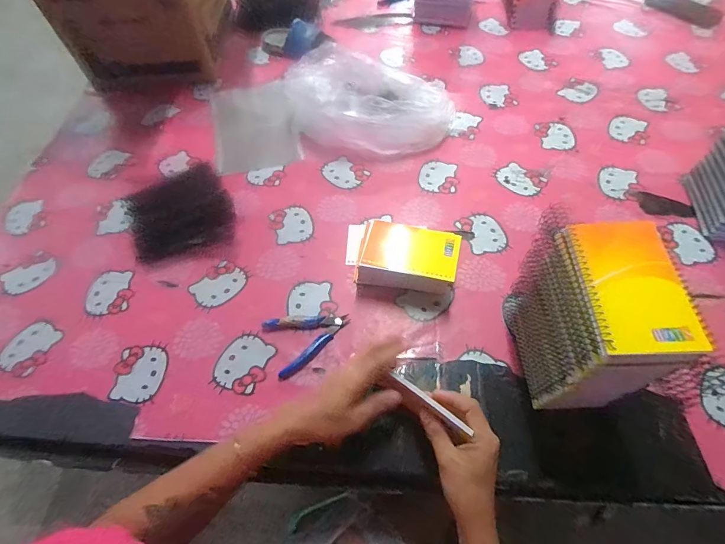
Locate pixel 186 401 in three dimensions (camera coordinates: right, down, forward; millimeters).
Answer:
(-234, 172, 515)

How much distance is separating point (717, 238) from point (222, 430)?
791 mm

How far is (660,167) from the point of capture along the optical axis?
0.70m

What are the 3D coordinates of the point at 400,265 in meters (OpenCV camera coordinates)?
(0.055, -0.009, 0.555)

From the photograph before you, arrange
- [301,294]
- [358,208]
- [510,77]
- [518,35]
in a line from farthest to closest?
1. [518,35]
2. [510,77]
3. [358,208]
4. [301,294]

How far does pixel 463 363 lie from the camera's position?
1.742 feet

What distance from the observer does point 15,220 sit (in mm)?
692

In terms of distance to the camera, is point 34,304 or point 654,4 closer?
point 34,304

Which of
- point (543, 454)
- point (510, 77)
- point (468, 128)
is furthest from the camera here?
point (510, 77)

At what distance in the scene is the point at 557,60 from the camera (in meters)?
0.89

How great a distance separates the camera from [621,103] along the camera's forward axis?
0.80 metres

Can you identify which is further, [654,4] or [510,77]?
[654,4]

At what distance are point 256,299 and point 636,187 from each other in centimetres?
67.8

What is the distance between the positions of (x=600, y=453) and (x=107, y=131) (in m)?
1.07

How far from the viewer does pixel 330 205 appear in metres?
0.69

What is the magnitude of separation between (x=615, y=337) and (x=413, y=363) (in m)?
0.26

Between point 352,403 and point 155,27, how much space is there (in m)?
0.85

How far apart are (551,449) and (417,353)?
199mm

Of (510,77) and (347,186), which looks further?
(510,77)

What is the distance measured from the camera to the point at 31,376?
53.9cm

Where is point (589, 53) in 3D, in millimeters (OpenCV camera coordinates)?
(528, -507, 898)

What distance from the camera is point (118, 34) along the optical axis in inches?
31.73

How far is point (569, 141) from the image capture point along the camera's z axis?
748 millimetres
